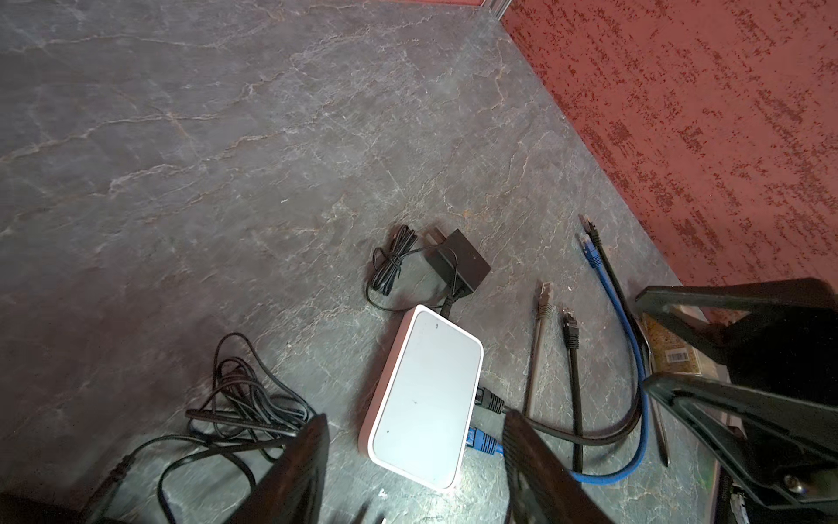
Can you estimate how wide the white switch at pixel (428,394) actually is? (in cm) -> Approx. 7.4 centimeters.
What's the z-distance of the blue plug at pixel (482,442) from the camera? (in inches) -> Approx. 8.9 inches.
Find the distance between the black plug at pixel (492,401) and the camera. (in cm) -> Approx. 25.8 centimeters.
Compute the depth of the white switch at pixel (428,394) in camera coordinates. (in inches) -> Approx. 8.3 inches.
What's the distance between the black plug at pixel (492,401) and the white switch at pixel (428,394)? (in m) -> Approx. 0.079 meters.
